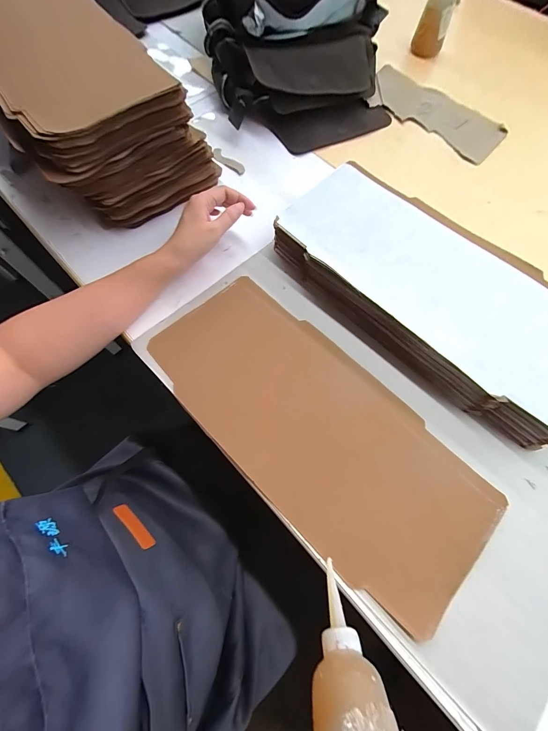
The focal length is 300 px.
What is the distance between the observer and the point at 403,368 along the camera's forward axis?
0.393 meters

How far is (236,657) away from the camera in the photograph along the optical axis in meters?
0.358

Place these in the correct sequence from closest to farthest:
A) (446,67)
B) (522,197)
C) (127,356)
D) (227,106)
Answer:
1. (522,197)
2. (227,106)
3. (446,67)
4. (127,356)

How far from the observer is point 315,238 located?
407mm

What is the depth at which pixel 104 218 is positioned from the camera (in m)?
0.431

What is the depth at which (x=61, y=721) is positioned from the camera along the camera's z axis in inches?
7.31

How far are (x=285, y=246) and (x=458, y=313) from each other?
0.809 ft

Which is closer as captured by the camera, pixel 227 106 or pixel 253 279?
pixel 253 279

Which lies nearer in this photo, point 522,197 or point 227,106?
point 522,197

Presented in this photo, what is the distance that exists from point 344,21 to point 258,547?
948mm

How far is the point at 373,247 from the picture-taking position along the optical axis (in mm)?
403

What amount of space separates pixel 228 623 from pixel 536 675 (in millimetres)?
313

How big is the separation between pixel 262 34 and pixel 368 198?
40.6cm

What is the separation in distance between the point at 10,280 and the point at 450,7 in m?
1.478

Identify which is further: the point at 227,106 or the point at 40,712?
the point at 227,106

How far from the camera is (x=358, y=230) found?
40.9 centimetres

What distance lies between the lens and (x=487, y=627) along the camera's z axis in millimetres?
287

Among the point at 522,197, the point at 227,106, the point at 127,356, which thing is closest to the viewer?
the point at 522,197

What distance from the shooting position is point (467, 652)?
27.9cm

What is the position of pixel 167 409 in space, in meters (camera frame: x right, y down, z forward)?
(-0.435, 0.179, 1.218)

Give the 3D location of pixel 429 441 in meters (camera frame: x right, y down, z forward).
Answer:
(0.186, 0.090, 0.356)

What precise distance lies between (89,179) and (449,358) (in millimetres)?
496

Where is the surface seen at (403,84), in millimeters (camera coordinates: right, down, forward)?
(276, -598, 635)
